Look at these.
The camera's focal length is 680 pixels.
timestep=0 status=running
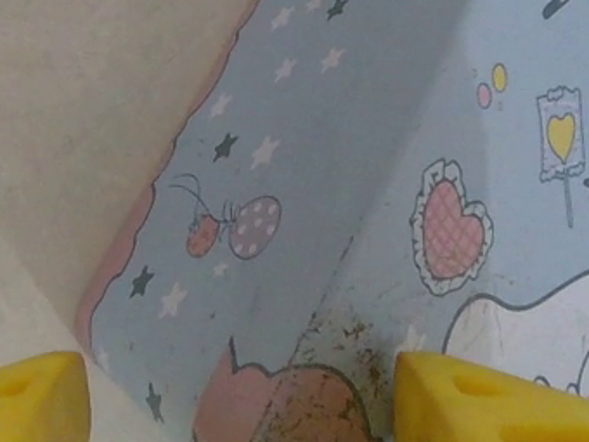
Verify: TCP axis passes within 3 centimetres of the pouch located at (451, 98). No.
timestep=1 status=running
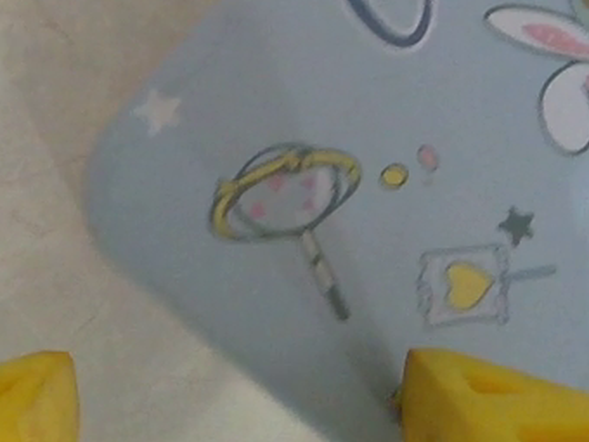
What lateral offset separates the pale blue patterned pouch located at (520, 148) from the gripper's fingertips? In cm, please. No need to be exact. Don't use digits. Right by four centimetres.
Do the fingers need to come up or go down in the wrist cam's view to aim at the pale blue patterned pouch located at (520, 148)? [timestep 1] Up.
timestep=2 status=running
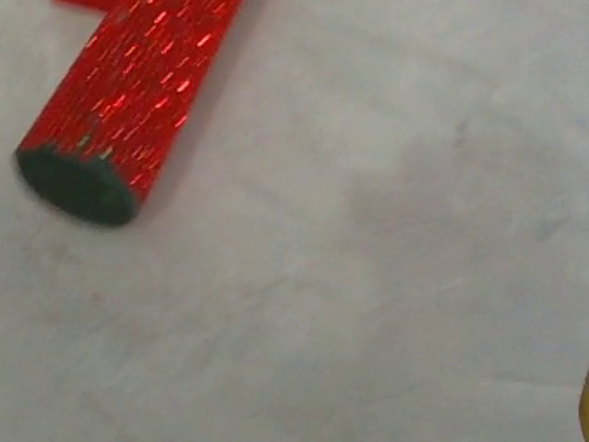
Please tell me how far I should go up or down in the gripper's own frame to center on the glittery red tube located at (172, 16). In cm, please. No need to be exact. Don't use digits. Up by one centimetre.
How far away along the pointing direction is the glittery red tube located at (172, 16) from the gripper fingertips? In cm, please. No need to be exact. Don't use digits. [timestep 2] Fourteen centimetres.
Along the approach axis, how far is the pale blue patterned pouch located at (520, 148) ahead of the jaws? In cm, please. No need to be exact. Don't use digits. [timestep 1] Two centimetres.
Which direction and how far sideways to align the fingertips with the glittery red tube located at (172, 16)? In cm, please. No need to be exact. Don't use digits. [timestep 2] Left by two centimetres.
